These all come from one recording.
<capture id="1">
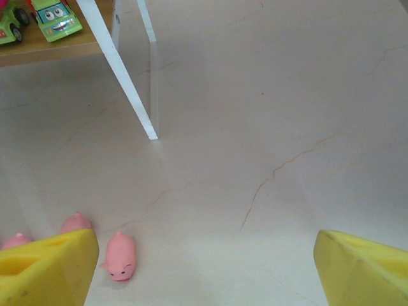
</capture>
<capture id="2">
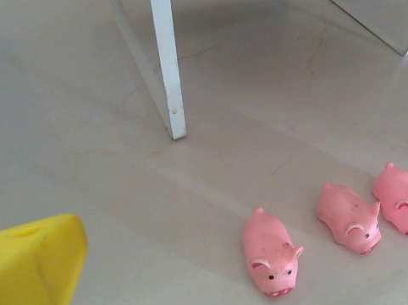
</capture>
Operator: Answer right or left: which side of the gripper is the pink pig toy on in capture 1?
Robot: left
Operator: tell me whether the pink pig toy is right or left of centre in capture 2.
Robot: right
